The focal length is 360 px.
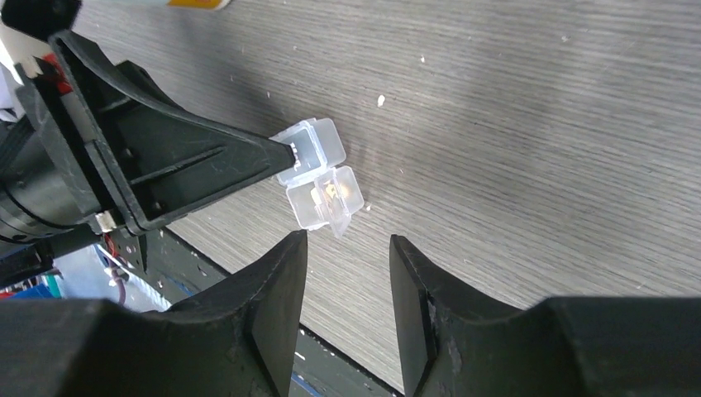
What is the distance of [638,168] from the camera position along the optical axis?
0.431ft

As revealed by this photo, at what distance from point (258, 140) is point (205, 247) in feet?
0.615

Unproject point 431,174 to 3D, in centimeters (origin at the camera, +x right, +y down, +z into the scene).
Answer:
(4.0, -1.3, 17.9)

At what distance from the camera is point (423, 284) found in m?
0.087

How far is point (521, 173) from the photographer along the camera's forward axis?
15.5cm

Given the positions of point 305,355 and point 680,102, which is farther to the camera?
point 305,355

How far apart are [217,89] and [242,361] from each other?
225 mm

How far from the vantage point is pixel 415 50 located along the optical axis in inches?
6.42

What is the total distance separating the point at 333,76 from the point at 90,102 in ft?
0.391

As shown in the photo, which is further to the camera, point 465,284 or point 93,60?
point 93,60

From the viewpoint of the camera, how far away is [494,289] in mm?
181

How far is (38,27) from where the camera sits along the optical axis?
192mm

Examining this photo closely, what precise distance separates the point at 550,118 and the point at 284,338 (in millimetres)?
129

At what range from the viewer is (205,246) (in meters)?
0.334

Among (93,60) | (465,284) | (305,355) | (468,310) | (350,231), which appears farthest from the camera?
(305,355)

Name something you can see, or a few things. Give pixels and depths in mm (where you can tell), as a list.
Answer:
- clear two-compartment pill box (318,169)
- orange-yellow pill (331,192): 196 mm

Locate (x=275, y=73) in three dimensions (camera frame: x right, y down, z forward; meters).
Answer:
(-0.046, -0.076, 0.214)

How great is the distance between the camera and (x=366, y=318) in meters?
0.243
